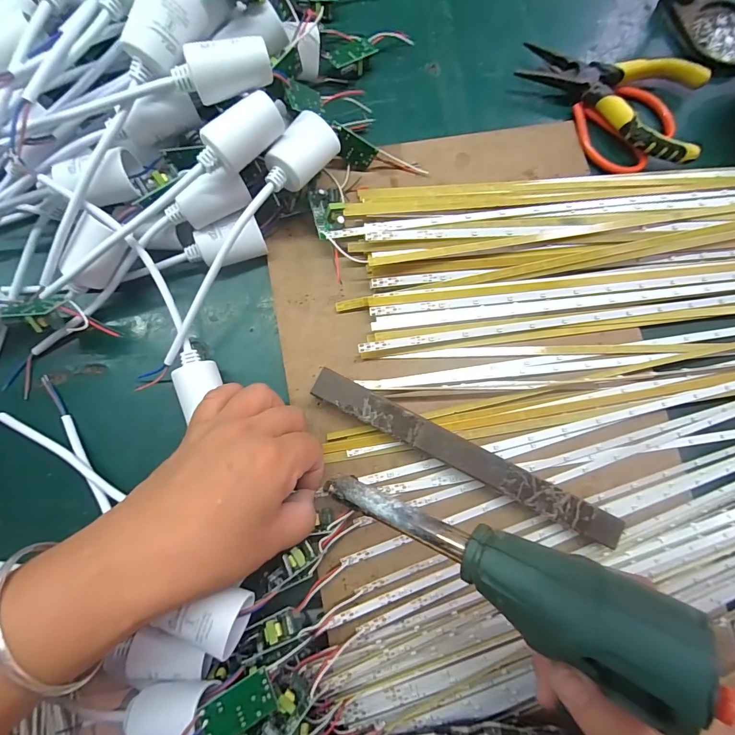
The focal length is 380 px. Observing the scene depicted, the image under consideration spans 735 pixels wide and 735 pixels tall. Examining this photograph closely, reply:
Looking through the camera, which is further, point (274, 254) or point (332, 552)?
point (274, 254)

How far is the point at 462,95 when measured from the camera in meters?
0.31

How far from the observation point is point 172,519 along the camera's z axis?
16.7 cm

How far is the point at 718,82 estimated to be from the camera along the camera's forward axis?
1.080ft

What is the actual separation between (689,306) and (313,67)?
0.33 m

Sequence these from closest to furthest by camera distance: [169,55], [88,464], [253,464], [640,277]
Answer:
[253,464] < [169,55] < [88,464] < [640,277]

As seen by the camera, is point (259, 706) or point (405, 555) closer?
point (259, 706)

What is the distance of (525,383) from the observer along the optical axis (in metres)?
0.27

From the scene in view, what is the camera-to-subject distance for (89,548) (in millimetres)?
159

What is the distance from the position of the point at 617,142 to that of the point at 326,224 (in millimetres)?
246

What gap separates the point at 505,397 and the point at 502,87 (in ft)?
0.84

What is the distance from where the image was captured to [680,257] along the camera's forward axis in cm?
28.4

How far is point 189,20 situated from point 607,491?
0.39m

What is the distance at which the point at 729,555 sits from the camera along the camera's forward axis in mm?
256

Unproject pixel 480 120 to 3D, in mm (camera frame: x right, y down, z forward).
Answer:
(92, -203, 311)

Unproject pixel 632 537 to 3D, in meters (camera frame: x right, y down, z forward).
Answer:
(0.174, 0.112, 0.250)

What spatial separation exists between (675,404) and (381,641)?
0.845 ft

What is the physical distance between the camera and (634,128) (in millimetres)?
294

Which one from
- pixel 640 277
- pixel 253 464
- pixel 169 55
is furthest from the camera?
pixel 640 277

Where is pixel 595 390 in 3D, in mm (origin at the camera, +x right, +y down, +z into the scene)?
(163, 16, 273)

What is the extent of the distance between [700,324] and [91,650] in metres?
0.41

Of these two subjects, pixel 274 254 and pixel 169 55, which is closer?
pixel 169 55

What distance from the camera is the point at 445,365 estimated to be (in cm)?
27.3
